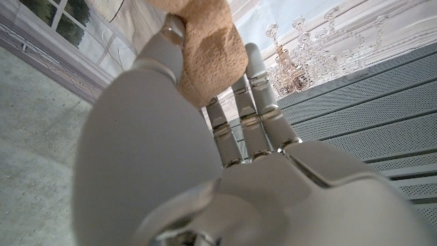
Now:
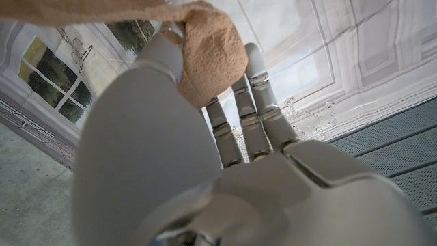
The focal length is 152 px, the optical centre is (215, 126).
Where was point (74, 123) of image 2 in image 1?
[76, 47]
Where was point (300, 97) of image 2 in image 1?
[347, 7]
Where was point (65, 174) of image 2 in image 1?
[81, 105]
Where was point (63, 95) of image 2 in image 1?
[55, 8]
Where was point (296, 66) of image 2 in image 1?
out of view
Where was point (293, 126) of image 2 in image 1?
[326, 50]
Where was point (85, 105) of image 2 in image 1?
[84, 23]
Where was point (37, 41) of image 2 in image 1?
out of view
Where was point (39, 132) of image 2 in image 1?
[43, 58]
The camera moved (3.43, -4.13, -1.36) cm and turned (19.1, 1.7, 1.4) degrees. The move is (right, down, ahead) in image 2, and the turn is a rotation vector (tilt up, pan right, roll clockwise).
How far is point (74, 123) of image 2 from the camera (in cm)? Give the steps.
Same point in image 1: (76, 47)
Lens distortion: small, but non-square pixels can throw off triangulation
Estimated depth ≈ 53.2 cm
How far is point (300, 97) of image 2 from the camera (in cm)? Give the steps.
Same point in image 1: (347, 7)
Lens distortion: small, but non-square pixels can throw off triangulation
Estimated depth ≈ 36.0 cm
